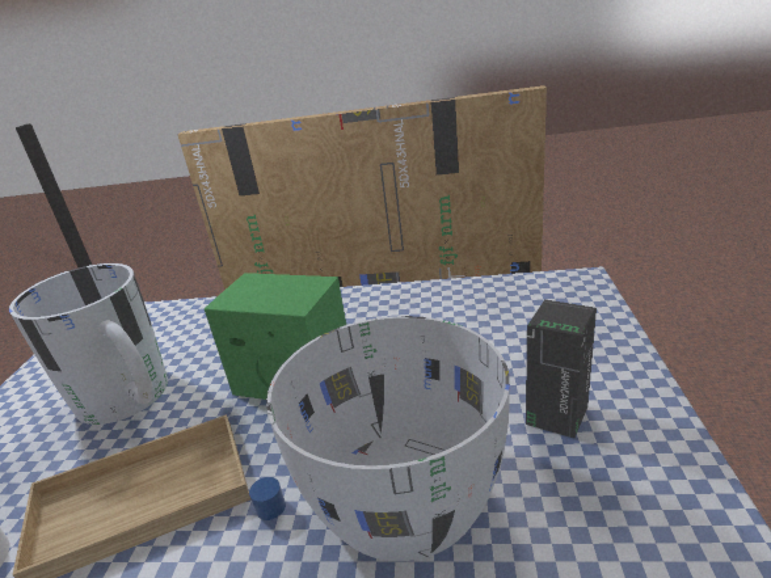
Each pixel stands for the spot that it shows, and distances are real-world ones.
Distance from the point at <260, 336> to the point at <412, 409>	114 millimeters
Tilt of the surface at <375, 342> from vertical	3°
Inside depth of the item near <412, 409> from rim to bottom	78 millimeters
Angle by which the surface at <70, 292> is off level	89°
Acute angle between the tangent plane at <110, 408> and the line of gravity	5°
